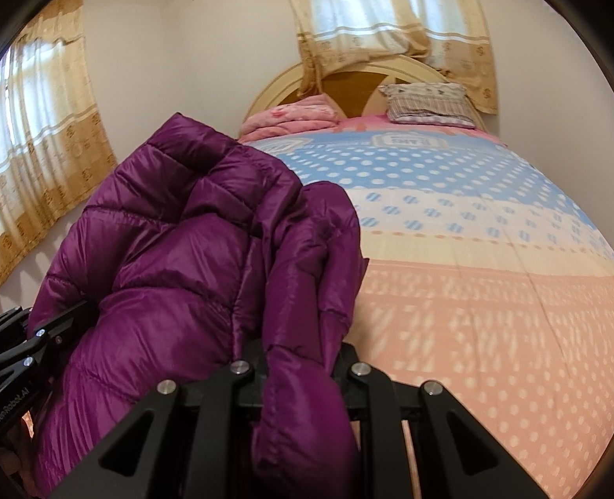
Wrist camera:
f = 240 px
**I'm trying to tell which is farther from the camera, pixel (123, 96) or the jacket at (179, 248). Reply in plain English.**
Pixel (123, 96) is the farther one.

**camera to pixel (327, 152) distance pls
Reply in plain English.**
It's roughly 74.6 cm from the lens.

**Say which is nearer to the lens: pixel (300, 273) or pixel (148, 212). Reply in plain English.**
That would be pixel (300, 273).

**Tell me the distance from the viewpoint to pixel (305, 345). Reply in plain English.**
Maybe 7.5 cm.

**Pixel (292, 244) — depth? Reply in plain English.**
Pixel (292, 244) sits about 11.4 cm away.

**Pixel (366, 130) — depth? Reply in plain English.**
About 105.0 cm from the camera.

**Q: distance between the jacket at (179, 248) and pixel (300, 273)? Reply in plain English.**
Just about 6.6 cm.

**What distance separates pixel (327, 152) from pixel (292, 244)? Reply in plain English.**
roughly 71.1 cm

